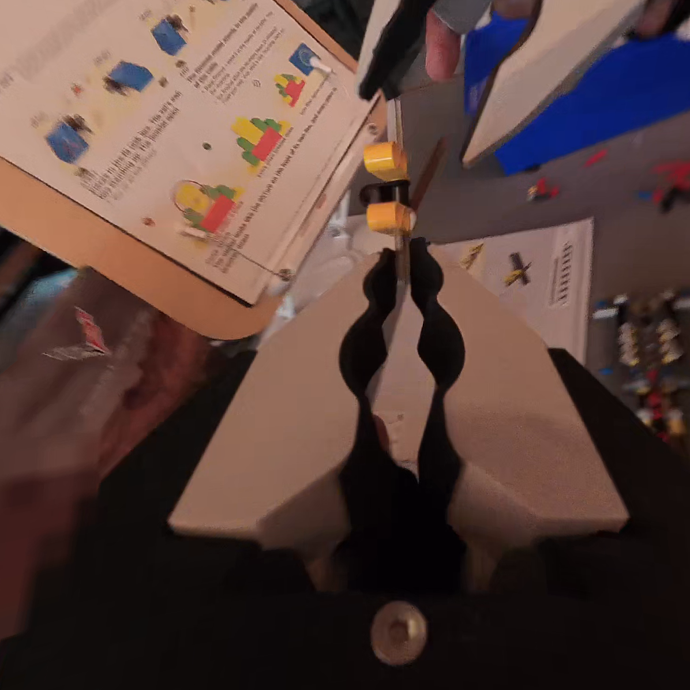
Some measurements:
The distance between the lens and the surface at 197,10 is 16.6 in.
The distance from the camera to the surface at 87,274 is 11.8 in.
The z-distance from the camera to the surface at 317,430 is 3.2 in.
